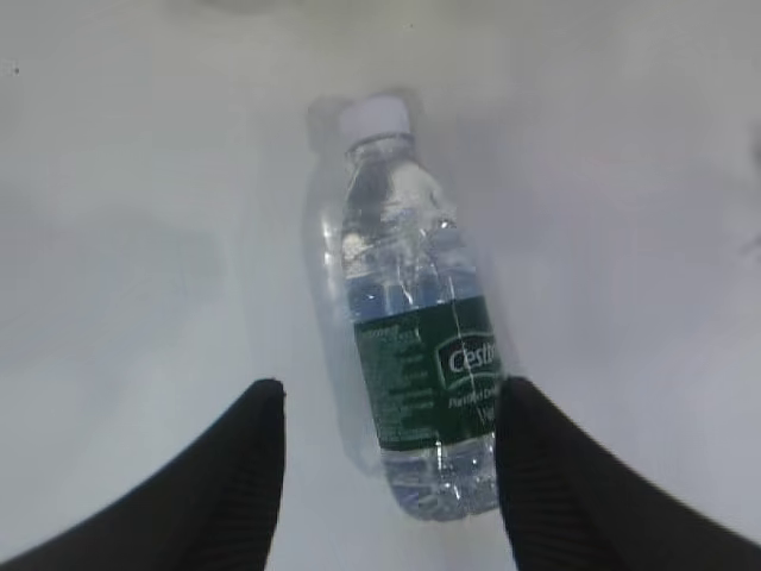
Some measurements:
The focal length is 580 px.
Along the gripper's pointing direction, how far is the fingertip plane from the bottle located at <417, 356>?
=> roughly 4 inches
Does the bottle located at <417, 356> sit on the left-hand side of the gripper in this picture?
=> nope
